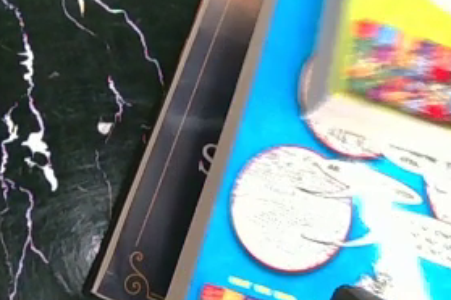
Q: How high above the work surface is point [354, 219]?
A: roughly 6.3 centimetres
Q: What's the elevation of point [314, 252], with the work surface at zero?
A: roughly 6.2 centimetres
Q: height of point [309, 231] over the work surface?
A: roughly 6.2 centimetres
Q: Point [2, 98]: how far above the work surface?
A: roughly 0.0 centimetres
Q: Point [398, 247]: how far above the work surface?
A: roughly 6.3 centimetres
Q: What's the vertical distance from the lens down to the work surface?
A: roughly 27.7 centimetres
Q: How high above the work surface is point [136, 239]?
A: roughly 2.6 centimetres
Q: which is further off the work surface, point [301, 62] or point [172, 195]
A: point [301, 62]
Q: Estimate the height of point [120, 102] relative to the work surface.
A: roughly 0.0 centimetres
